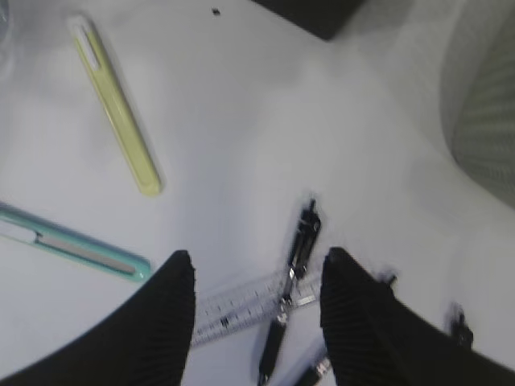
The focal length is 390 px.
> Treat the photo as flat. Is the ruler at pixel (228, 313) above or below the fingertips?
In the photo, the ruler at pixel (228, 313) is below the fingertips.
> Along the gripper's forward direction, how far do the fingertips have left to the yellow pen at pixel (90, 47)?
About 187 mm, forward only.
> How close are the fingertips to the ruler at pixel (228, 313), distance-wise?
Distance is 193 mm.
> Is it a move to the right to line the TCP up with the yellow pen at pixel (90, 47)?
no
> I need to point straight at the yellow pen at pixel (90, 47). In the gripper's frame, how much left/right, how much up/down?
Move the gripper 109 mm to the left and 42 mm up.
